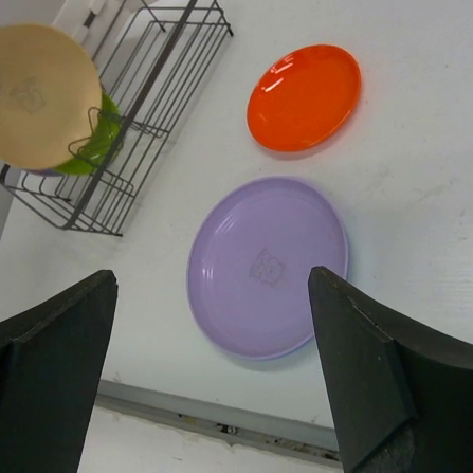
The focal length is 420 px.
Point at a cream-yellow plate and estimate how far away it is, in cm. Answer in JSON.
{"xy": [28, 123], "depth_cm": 58.6}
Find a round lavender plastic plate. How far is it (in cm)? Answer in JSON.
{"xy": [274, 229], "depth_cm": 47.7}
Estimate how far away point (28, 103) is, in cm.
58.3
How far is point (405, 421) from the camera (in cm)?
7.0
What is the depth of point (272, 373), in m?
0.433
